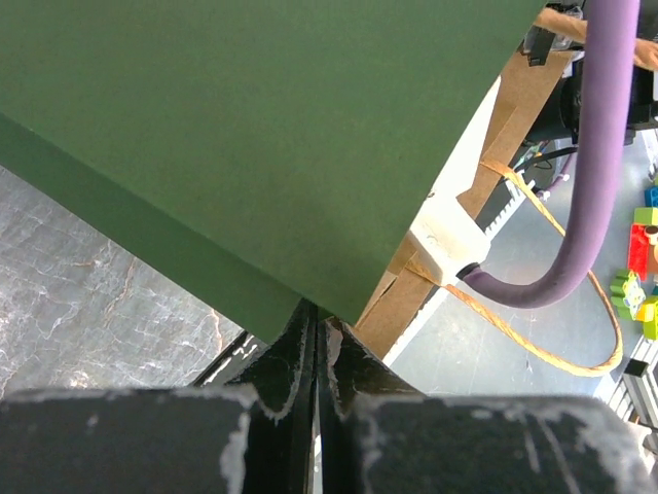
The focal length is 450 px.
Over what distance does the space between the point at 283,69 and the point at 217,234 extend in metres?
0.045

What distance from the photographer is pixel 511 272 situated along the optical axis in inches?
20.88

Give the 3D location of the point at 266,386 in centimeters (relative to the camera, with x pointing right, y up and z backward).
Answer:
(-1.1, -2.4, -7.6)

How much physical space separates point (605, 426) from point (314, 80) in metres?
0.099

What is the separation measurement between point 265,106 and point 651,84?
404 millimetres

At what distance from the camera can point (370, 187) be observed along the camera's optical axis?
0.361 ft

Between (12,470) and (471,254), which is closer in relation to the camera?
(12,470)

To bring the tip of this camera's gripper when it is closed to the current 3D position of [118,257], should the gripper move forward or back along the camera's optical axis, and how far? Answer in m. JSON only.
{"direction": "forward", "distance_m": 0.145}

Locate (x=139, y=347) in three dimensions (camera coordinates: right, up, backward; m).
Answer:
(-0.132, -0.070, -0.305)

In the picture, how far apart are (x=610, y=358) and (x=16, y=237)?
73.5cm

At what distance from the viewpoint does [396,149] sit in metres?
0.110

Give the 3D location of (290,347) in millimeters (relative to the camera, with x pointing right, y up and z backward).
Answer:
(-8, -22, -97)

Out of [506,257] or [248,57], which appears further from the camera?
[506,257]

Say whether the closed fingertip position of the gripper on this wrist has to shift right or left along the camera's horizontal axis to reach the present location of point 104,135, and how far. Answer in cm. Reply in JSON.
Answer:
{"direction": "left", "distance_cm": 5.6}

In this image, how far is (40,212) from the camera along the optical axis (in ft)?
0.880

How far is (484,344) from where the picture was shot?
1.677ft

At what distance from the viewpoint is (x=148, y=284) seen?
306mm

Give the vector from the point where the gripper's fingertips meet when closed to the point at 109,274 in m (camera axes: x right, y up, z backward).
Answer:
(-0.142, 0.001, -0.143)

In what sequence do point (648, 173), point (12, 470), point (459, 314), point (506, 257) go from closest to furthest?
point (12, 470) → point (459, 314) → point (506, 257) → point (648, 173)

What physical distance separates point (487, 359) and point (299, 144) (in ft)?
1.556

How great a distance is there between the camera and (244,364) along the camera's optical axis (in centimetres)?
34.9

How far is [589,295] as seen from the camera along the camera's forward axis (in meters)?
0.638

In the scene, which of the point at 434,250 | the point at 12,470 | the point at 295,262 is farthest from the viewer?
the point at 434,250

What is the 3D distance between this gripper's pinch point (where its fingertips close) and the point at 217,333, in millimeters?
208

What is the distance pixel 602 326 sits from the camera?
0.666 m

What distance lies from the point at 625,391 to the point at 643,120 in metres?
0.513

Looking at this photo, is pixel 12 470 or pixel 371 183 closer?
pixel 12 470
